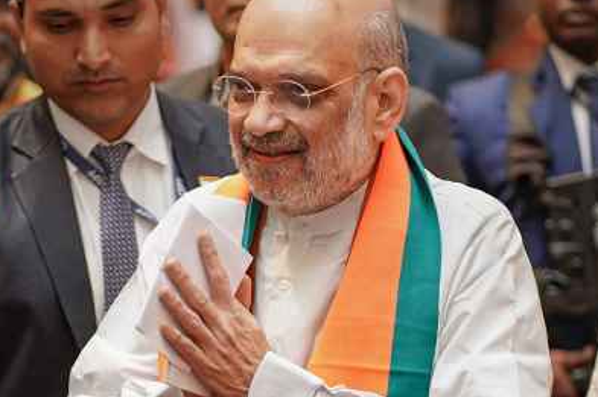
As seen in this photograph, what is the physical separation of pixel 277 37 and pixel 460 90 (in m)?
1.99

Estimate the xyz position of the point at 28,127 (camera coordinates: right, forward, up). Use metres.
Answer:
(-0.54, 3.78, 0.14)

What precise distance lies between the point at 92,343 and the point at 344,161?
53 centimetres

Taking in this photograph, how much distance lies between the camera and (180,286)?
2.90 m

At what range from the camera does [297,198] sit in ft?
10.3

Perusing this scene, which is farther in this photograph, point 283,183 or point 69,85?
point 69,85

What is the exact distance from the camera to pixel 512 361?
9.89 feet

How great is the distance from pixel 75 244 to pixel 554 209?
1.53 meters

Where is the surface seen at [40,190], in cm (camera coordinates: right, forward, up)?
(-50, 366, 2)

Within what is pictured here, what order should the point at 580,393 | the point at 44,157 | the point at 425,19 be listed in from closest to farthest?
the point at 44,157, the point at 580,393, the point at 425,19

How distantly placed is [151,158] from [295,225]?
2.16 feet

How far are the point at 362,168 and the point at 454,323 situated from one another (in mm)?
325

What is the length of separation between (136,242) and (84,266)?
13 cm

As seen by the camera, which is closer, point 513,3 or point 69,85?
point 69,85

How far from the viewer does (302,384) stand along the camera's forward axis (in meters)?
2.90

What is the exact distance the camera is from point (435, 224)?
318cm

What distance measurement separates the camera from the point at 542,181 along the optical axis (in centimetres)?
482

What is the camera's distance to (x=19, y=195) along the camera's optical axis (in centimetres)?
366

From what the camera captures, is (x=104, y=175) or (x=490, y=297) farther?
(x=104, y=175)

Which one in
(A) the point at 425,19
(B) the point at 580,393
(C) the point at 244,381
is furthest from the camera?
(A) the point at 425,19

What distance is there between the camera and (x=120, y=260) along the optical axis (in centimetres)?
364

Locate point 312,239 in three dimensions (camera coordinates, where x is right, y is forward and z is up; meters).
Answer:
(0.02, 3.22, -0.07)

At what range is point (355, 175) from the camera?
3204 mm
